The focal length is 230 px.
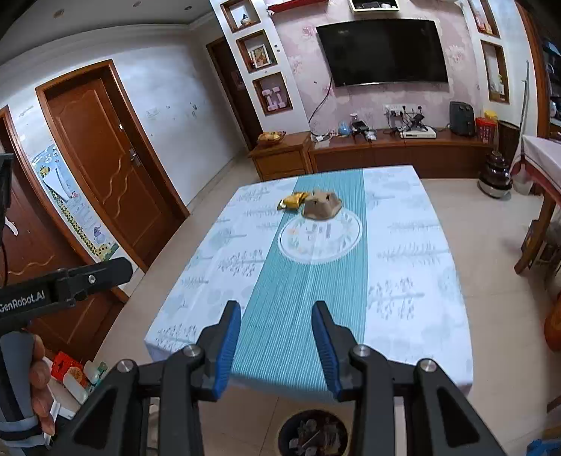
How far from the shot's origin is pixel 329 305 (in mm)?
376

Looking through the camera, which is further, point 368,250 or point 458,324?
point 368,250

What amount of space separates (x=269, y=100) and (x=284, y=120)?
25.3 centimetres

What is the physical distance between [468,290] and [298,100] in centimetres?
193.0

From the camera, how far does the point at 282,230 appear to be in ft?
1.93

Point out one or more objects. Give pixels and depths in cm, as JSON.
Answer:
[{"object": "carton", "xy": [321, 207], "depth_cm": 56.4}, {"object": "wrapper", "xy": [292, 201], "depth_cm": 62.0}]

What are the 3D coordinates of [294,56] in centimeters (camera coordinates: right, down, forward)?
(13.3, -155.1, 164.2)

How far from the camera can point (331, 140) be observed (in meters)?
1.91

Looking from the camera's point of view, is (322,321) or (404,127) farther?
(404,127)

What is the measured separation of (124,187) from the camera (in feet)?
6.13

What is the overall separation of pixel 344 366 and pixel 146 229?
2.48 metres

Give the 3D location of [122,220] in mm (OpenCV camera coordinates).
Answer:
(-1524, -101, 1851)

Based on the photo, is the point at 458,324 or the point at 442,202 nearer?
the point at 458,324

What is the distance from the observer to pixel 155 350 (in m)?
0.41

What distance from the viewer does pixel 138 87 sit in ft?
5.77

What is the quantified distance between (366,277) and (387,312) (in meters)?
0.08

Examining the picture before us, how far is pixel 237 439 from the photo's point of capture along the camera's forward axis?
0.65 metres

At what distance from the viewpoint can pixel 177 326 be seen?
1.407ft
